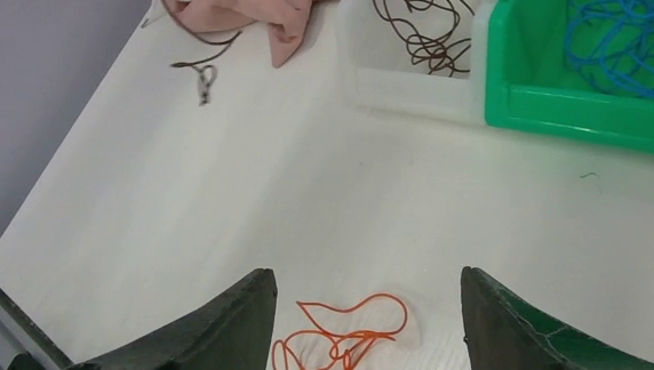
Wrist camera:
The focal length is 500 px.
Out of the spot at column 12, row 290 and the spot at column 422, row 318, the one further from the camera is the spot at column 12, row 290.
Seen from the camera, the spot at column 198, row 160 lies at a depth of 50.3 cm.
Measured from the camera, the spot at column 208, row 66 is 56.5 cm away.
The distance of the spot at column 422, row 318 from the spot at column 575, row 361 is about 25.0 cm.
For the spot at column 575, row 361 versus the spot at column 33, row 332, closer to the camera is the spot at column 575, row 361.
The depth of the spot at column 14, row 361 is 49.8 cm.
